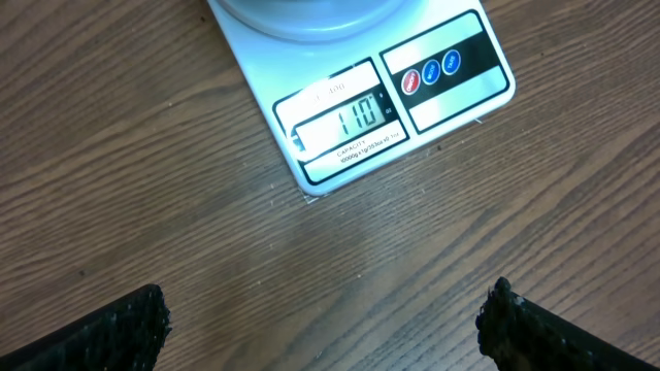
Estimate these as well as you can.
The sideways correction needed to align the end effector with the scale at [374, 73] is 1.1 inches right.
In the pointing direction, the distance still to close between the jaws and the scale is 5.6 inches.
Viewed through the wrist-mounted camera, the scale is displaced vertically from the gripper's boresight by 1.7 inches up.
